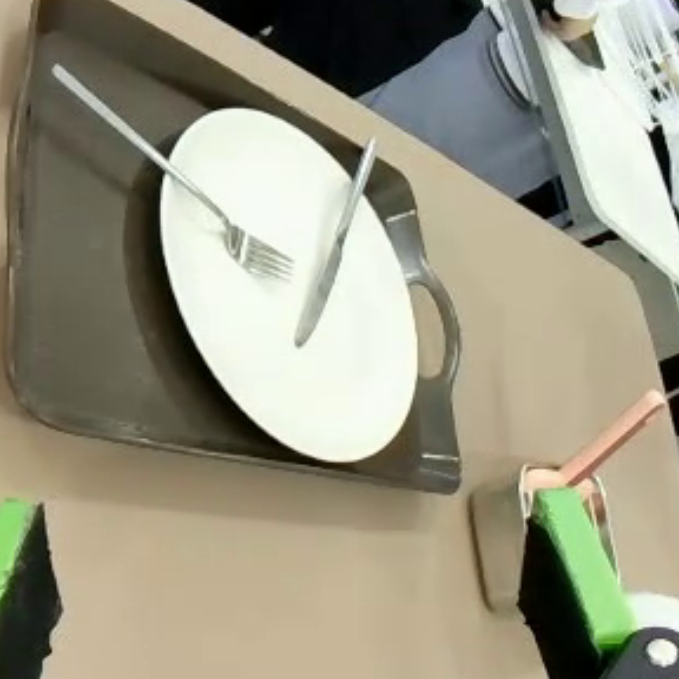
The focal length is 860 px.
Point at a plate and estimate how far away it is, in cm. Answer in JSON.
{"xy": [291, 288], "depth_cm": 58.5}
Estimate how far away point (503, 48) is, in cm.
392.8
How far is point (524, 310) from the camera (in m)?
0.90
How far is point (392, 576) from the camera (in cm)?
57.3
